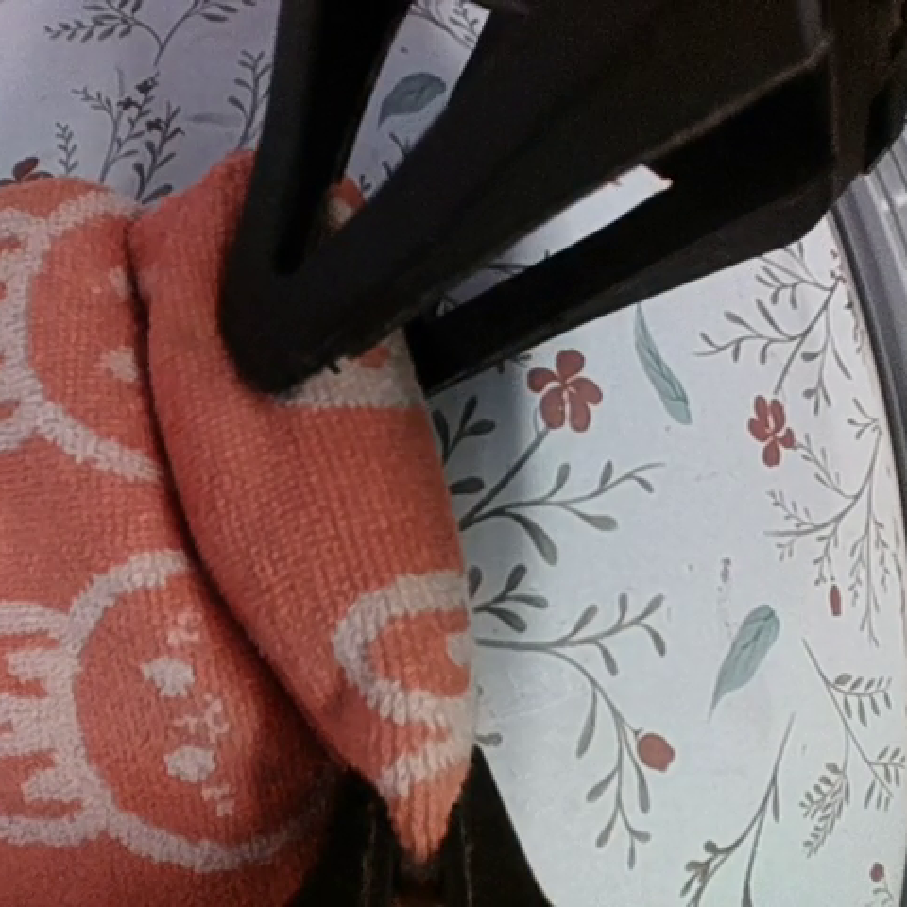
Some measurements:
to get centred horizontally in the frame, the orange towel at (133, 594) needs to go right.
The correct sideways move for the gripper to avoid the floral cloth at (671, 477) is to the left.
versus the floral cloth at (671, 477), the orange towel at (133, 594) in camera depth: closer
